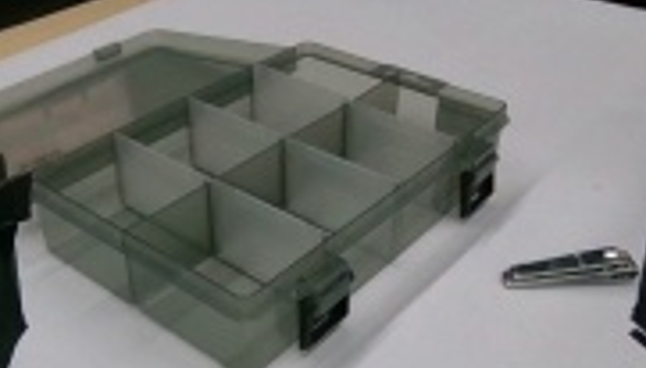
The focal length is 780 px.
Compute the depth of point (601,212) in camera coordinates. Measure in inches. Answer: 15.2 in
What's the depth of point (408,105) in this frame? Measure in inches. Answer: 16.7 in
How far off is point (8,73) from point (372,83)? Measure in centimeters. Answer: 25.6 cm
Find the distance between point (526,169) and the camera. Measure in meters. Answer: 0.420 m
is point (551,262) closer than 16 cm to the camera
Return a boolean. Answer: false
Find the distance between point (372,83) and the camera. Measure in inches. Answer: 16.9 in
